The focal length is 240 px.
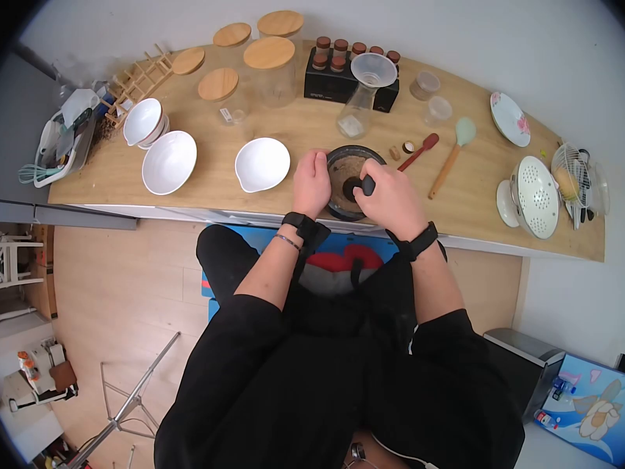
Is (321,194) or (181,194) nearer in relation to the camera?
(321,194)

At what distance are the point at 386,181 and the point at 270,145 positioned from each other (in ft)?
0.858

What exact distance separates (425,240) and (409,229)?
0.095 feet

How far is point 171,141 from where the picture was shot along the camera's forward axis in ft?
1.457

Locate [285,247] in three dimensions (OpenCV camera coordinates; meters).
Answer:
(-0.041, 0.020, 0.369)

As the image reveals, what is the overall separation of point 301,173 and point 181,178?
26.4cm

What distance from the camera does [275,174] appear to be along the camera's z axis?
0.459 m

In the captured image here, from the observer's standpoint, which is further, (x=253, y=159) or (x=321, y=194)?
(x=253, y=159)

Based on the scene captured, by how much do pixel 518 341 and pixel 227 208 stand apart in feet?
6.889

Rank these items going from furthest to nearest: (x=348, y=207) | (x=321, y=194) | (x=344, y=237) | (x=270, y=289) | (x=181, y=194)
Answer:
1. (x=344, y=237)
2. (x=181, y=194)
3. (x=348, y=207)
4. (x=321, y=194)
5. (x=270, y=289)

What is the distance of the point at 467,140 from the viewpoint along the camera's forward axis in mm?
527

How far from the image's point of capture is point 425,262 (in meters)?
0.313

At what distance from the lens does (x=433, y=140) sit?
0.518 m

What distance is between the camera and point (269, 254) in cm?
36.6

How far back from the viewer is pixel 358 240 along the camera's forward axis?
3.629 ft

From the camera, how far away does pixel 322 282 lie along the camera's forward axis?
1.904 ft

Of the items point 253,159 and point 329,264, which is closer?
point 253,159

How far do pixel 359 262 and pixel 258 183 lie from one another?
1.108ft

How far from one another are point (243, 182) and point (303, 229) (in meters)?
0.173

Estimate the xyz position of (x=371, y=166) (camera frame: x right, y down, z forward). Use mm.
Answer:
(85, -99, 332)

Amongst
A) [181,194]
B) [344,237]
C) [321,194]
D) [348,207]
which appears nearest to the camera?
[321,194]

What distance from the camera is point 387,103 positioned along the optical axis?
0.491 metres

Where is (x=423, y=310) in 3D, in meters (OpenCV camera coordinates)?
(0.174, 0.118, 0.336)
